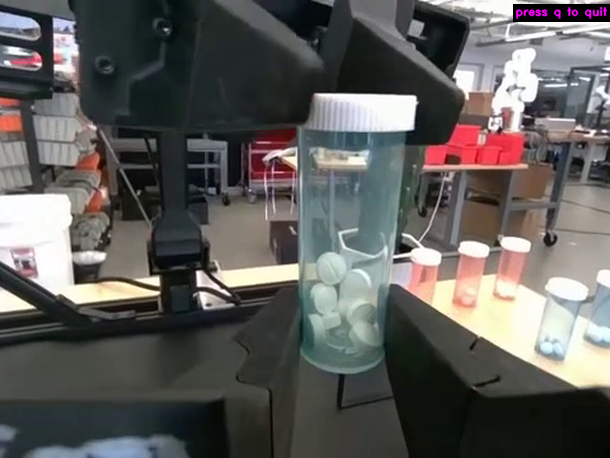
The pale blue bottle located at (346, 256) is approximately 22 millimeters in width.
